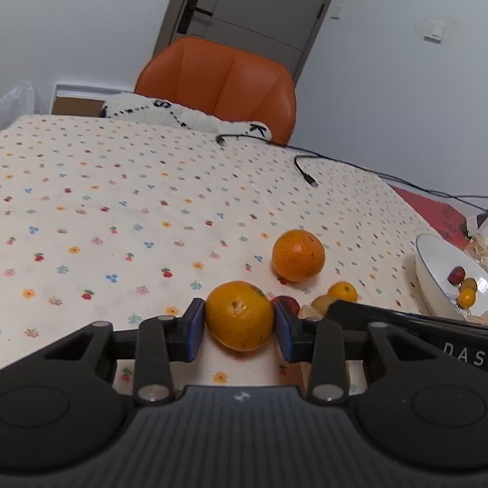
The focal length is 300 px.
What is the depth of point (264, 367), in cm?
16.2
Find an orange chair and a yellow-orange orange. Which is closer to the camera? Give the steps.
Orange chair: pixel (220, 84), depth ≈ 82.9 cm
Yellow-orange orange: pixel (239, 320), depth ≈ 13.8 cm
Compare the depths: 13.8 < 82.9
Answer: yellow-orange orange
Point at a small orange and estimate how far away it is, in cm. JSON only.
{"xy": [342, 291], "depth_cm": 21.1}
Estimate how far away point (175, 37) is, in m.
1.283
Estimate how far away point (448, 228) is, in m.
0.578
